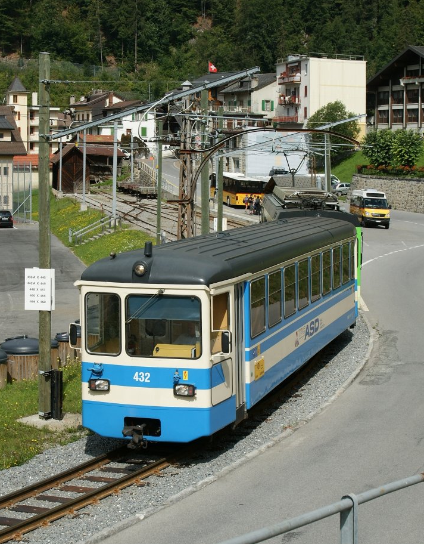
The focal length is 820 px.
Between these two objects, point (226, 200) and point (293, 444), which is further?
point (226, 200)

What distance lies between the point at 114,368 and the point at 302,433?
3578 millimetres

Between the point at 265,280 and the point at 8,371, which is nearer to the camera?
the point at 265,280

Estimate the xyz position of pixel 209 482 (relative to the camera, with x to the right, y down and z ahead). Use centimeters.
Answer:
(-3, 272, 1061)

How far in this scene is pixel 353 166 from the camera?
78.0m

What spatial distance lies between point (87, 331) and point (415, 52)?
68810 millimetres

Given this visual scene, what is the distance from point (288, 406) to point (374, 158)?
54.6 meters

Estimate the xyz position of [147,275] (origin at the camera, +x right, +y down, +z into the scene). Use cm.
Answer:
(-86, 5, 1105)

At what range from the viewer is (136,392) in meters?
11.1

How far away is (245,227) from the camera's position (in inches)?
677

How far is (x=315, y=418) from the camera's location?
553 inches

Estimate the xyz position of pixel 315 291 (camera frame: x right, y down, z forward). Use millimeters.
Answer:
(2078, 389, 16476)

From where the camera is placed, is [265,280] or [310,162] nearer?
[265,280]

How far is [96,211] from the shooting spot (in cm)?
5768

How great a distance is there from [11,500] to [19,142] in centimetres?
7172

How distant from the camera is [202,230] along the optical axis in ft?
73.3

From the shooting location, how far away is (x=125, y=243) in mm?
43392

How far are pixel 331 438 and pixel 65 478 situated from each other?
4.37 meters

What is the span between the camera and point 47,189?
45.1ft

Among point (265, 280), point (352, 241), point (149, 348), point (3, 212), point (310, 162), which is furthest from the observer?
point (310, 162)

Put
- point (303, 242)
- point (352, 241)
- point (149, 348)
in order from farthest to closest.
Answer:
point (352, 241), point (303, 242), point (149, 348)

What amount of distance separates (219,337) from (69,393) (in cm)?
542

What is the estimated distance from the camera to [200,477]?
10.8m
